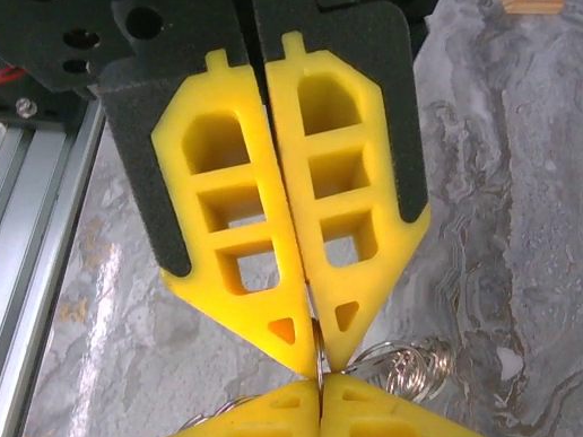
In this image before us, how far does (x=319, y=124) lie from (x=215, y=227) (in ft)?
0.10

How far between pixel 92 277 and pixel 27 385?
0.07m

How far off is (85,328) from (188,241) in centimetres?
22.4

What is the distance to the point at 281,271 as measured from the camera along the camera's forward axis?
0.277 ft

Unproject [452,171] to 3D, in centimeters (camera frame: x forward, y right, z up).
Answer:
(35.1, 13.0, 3.8)

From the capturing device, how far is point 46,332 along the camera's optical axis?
0.27 m

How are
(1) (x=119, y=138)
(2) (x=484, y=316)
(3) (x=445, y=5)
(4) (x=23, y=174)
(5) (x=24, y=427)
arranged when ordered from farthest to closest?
1. (3) (x=445, y=5)
2. (4) (x=23, y=174)
3. (2) (x=484, y=316)
4. (5) (x=24, y=427)
5. (1) (x=119, y=138)

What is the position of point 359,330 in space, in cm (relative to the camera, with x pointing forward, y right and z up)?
(8.9, 1.4, -2.3)

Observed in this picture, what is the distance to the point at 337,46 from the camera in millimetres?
79

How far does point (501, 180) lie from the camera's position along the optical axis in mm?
351

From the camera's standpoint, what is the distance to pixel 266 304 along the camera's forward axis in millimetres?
85

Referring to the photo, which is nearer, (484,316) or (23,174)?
(484,316)

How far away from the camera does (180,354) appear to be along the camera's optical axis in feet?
0.88

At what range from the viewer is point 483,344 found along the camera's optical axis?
28.6cm

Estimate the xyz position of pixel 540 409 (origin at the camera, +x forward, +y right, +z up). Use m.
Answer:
(0.269, 0.160, -0.122)

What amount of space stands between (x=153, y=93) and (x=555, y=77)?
453mm

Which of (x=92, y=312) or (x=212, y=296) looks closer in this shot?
(x=212, y=296)

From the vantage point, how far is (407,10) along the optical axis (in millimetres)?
109

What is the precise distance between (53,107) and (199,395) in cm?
23.3

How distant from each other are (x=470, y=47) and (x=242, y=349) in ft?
1.16

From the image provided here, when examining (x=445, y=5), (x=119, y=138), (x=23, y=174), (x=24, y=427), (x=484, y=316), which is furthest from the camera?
(x=445, y=5)

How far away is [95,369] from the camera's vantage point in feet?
0.85

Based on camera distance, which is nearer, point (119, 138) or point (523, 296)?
point (119, 138)
